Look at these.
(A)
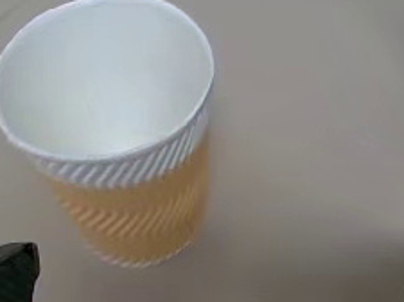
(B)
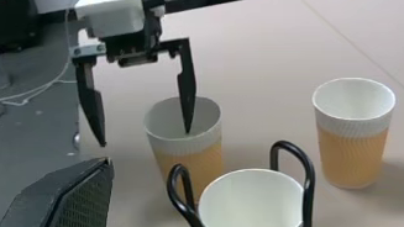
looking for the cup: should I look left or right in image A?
left
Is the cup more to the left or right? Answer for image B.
right
